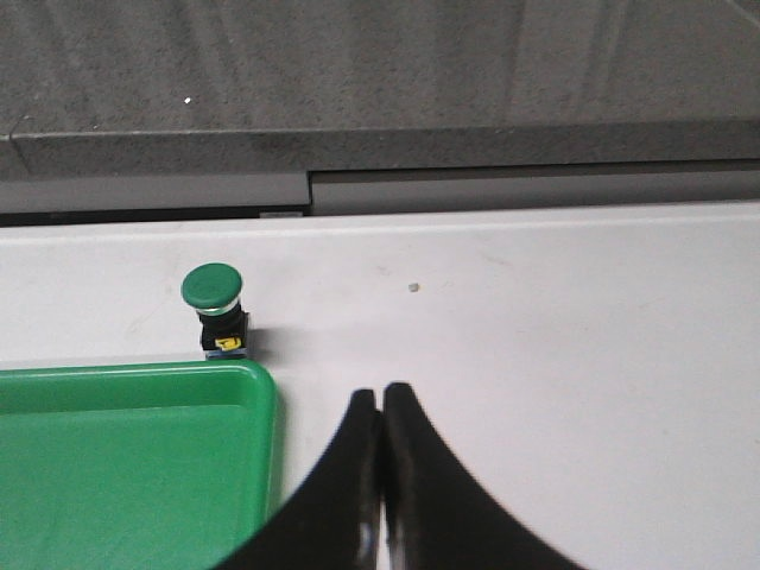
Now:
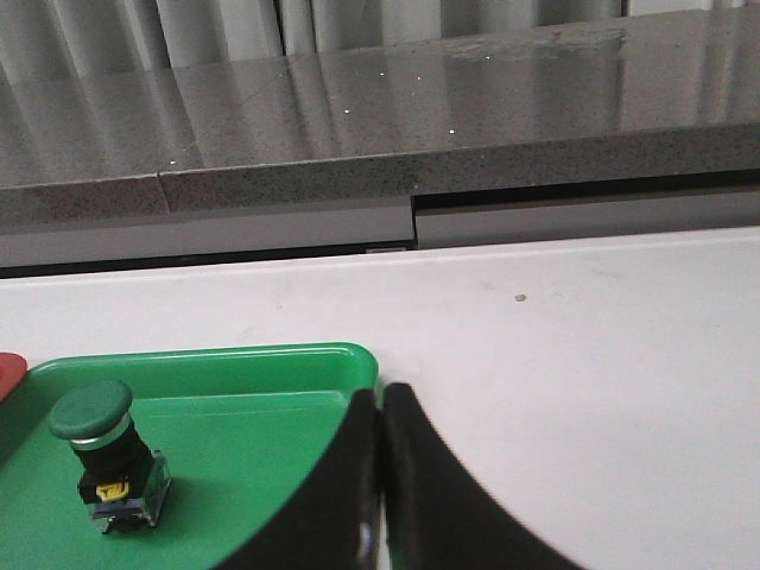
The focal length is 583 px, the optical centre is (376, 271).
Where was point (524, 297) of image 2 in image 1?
[417, 286]
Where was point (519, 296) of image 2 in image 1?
[413, 285]
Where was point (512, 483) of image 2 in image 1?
hidden
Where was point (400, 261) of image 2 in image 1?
[295, 233]
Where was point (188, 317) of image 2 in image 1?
[65, 302]
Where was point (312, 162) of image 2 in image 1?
[196, 132]
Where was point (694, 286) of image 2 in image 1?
[566, 279]
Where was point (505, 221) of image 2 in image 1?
[401, 191]
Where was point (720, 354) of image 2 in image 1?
[579, 361]
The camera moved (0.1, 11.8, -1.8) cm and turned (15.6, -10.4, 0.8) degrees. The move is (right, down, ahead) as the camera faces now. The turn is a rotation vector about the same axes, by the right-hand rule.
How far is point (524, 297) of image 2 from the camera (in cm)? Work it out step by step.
Same point in image 1: (417, 286)
Lens distortion: small
Without the rotation = (417, 286) rotated by (-15.6, 10.4, -0.8) degrees = (533, 452)
Parallax in y = 452 - 297 = 155 px
Pixels from centre = 452 - 271 = 181 px
Depth = (focal length * move down - pixels from centre * move ahead) / parallax = (583 * 11.8 - 181 * (-1.8)) / 155 = (6879.4 - (-325.8)) / 155 = 7205.2 / 155 = 46.5 cm
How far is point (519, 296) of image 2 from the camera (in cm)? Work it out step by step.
Same point in image 1: (413, 285)
Lens distortion: small
Without the rotation = (413, 285) rotated by (-15.6, 10.4, -0.8) degrees = (528, 451)
Parallax in y = 451 - 296 = 155 px
Pixels from centre = 451 - 271 = 180 px
Depth = (focal length * move down - pixels from centre * move ahead) / parallax = (583 * 11.8 - 180 * (-1.8)) / 155 = (6879.4 - (-324)) / 155 = 7203.4 / 155 = 46.5 cm
